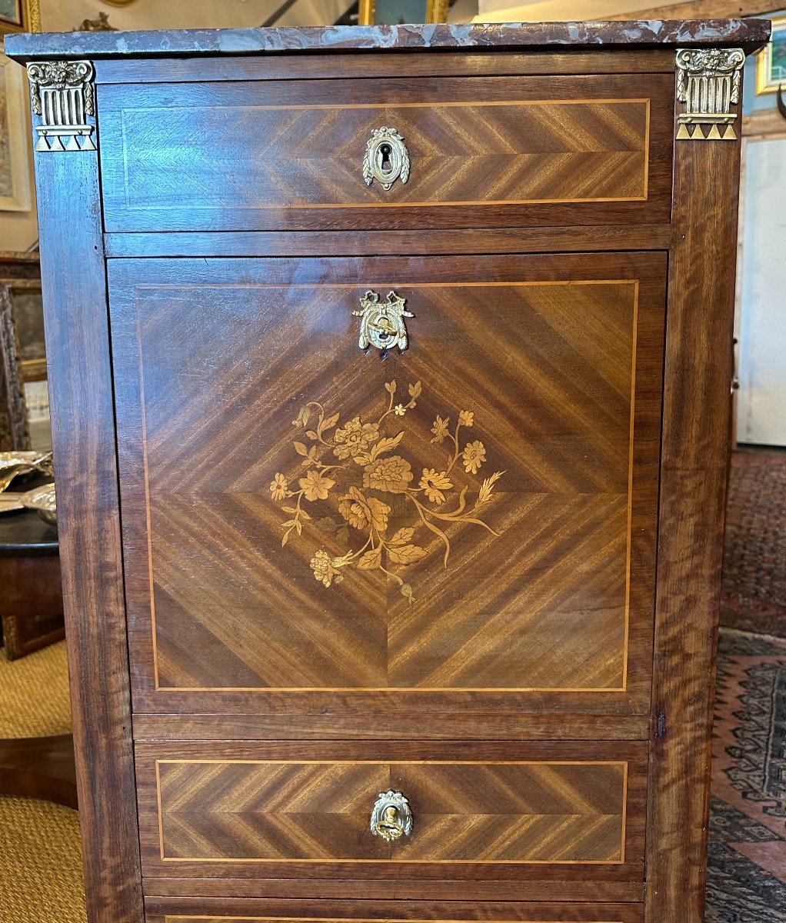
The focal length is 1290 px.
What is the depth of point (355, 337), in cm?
119.4
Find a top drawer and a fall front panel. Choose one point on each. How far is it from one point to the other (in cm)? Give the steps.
Top drawer: at (434, 124), depth ~ 115.7 cm
Fall front panel: at (387, 475), depth ~ 121.0 cm
Difference across the image ~ 31.8 cm
Depth difference = 121.0 - 115.7 = 5.3 cm
Straight-line distance = sqrt(difference across the image**2 + depth difference**2) = sqrt(31.8**2 + 5.3**2) = 32.2 cm
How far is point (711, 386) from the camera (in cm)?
119.6
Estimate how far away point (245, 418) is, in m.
1.210
